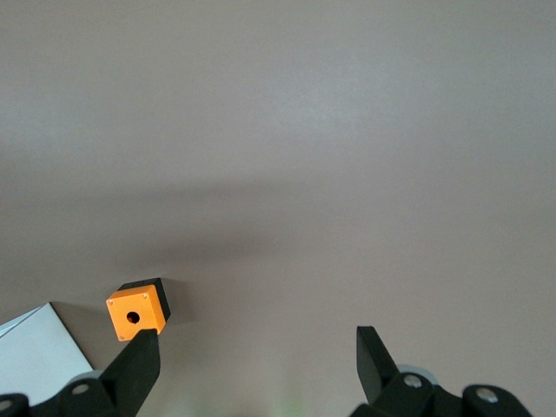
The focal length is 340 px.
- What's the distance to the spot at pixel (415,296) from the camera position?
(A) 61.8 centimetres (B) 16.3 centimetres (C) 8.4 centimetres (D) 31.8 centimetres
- A
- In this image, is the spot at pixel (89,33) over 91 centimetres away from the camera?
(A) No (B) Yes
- A
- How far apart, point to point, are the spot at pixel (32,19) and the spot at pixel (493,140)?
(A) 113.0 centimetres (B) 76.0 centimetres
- B
